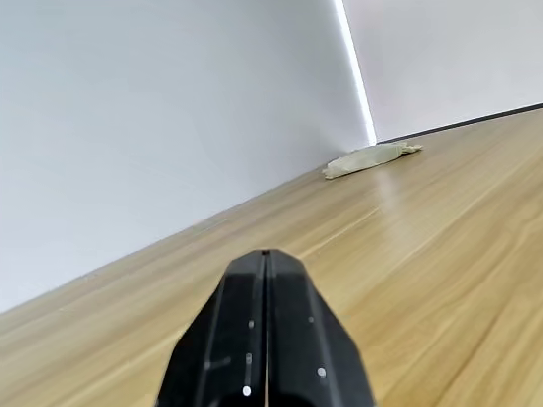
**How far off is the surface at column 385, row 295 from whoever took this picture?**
22.0 cm

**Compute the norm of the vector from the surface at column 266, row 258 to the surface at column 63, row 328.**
39.4 cm

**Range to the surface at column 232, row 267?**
8.0 cm

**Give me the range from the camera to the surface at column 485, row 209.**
30.6 cm

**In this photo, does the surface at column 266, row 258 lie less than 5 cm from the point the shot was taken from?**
No

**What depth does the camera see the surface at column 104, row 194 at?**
58.0 cm

